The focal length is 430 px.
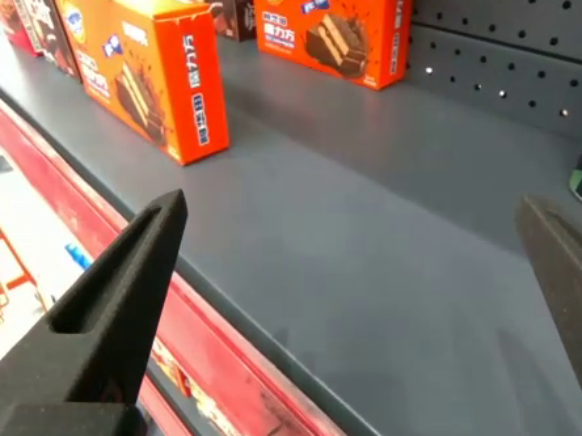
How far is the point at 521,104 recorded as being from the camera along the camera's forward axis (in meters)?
0.326

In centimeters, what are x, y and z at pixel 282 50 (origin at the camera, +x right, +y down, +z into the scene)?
(-0.8, -17.7, 45.1)

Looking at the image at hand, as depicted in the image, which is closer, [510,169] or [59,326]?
[59,326]

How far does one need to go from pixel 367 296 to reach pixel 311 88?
0.250 meters

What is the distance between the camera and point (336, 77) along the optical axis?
410 mm

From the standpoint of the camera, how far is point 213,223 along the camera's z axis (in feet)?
0.813

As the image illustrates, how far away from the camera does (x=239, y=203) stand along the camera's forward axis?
261 mm

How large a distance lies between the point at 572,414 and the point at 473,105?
0.272 metres

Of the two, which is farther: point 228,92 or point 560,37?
point 228,92

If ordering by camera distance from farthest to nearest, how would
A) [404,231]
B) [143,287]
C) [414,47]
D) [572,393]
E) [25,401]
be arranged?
[414,47]
[404,231]
[572,393]
[143,287]
[25,401]

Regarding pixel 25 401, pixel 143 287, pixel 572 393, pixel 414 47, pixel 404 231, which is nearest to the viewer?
pixel 25 401

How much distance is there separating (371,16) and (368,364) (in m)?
0.297

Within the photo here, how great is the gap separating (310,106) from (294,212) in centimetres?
14.5

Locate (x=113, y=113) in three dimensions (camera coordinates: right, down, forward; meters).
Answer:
(-0.146, -0.087, 0.365)

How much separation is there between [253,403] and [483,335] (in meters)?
0.099

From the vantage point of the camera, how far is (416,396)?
159 mm

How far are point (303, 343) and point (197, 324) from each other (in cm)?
4.4

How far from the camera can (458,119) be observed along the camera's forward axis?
336 mm

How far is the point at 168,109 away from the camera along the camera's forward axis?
0.910ft

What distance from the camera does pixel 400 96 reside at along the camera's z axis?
37.6cm

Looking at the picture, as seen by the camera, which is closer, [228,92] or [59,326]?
[59,326]

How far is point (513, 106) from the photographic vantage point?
13.06 inches

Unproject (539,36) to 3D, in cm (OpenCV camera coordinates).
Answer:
(18.1, -13.3, 29.5)
